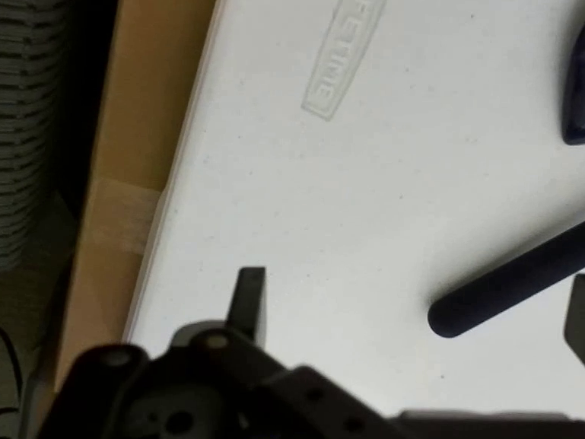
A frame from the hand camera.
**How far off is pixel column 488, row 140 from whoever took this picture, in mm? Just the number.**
279

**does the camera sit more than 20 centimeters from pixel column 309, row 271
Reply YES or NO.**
YES

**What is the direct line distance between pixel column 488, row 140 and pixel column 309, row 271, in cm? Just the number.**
12

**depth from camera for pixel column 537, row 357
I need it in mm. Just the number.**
387

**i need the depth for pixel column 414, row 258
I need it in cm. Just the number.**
32

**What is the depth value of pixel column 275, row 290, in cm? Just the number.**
32

